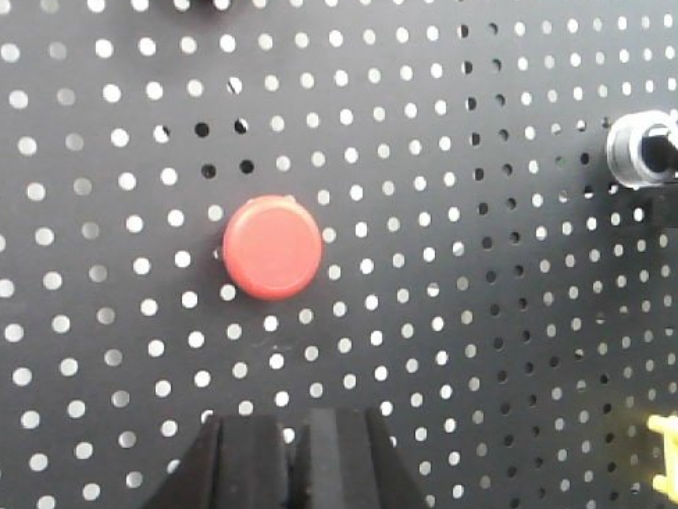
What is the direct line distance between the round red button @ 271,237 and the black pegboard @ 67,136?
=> 0.081 meters
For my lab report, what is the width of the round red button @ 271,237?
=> 0.038 meters
